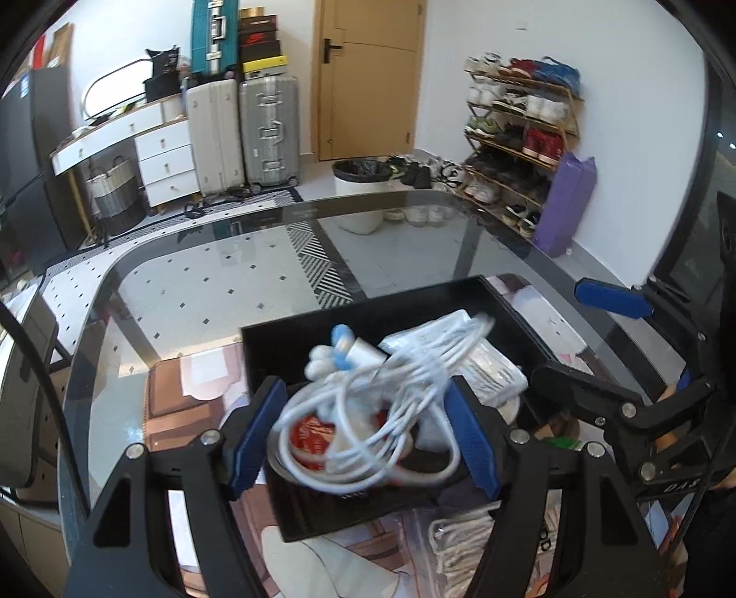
Query: Need to know if point x=497, y=420 is further from the camera than the point @ x=311, y=433. True or false?
Result: False.
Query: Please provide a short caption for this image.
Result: Gripper handling a coiled cable above a table
Query: Which one is more distant from the lens: the white pouch @ x=488, y=368 or the open black box @ x=396, y=318?
Result: The open black box.
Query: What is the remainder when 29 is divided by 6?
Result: The remainder is 5.
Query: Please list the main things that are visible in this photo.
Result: The photo shows a gripper, a white cable, an open black box of small items, a glass-topped table, suitcases, drawers, a bin, a door and a rack of shoes.
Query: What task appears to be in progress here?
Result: A gripper appears to be moving a coiled white cable into or out of a box.
